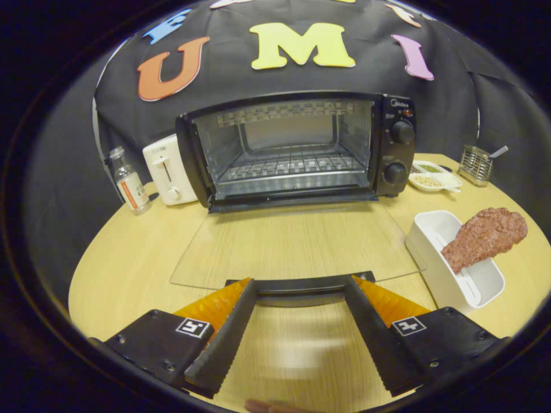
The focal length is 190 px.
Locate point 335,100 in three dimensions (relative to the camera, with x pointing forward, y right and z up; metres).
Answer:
(0.190, 0.071, 0.159)

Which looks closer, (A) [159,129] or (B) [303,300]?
(B) [303,300]

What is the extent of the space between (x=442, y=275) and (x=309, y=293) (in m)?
0.13

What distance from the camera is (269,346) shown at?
4.68 inches

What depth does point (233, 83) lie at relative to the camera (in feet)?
1.51

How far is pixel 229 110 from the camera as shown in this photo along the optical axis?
210 mm

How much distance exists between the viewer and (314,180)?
30.1 cm

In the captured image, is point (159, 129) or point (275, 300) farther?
point (159, 129)

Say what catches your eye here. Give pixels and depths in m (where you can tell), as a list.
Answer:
- black cloth wall [503, 115]
- round wooden table [119, 258]
- wire utensil holder [474, 163]
- toaster oven [297, 147]: 0.419 m
- white tray [437, 266]: 0.114 m
- bottle [127, 180]

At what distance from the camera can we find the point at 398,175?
22.1cm

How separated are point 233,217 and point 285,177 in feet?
0.39

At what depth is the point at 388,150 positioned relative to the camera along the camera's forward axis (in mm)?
212

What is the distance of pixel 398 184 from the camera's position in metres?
0.24

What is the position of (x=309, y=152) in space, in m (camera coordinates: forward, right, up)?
(0.396, 0.074, 0.141)

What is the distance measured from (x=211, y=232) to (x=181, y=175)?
0.15m

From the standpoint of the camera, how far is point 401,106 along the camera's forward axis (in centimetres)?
16.8

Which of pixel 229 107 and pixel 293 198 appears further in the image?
pixel 293 198

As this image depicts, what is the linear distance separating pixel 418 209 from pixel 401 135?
146 mm
